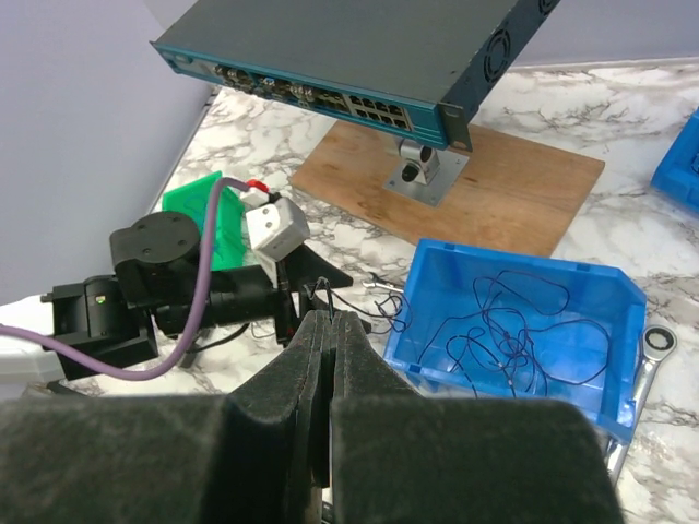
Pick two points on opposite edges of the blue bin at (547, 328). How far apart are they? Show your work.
Actual span ≈ 23.7 cm
Edge pixels: (407, 300), (638, 360)
Apparent span = √((638 − 407)² + (360 − 300)²) = 239 px
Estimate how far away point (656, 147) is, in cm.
57.0
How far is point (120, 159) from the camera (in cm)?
86.3
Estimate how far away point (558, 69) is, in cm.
68.5
